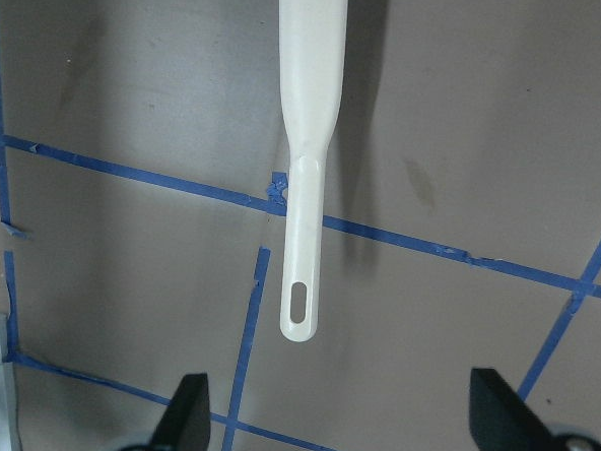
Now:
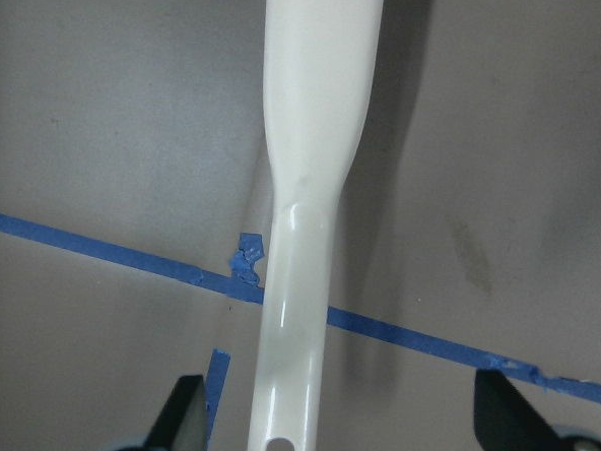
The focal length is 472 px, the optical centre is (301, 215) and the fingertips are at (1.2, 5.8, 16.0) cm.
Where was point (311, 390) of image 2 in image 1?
[315, 259]
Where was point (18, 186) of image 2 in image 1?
[130, 147]
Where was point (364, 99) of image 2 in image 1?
[339, 92]
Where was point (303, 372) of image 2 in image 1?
[310, 249]
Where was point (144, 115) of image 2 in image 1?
[208, 99]
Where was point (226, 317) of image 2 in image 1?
[267, 226]
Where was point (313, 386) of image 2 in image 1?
[316, 257]
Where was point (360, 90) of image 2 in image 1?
[336, 88]
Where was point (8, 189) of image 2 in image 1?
[124, 149]
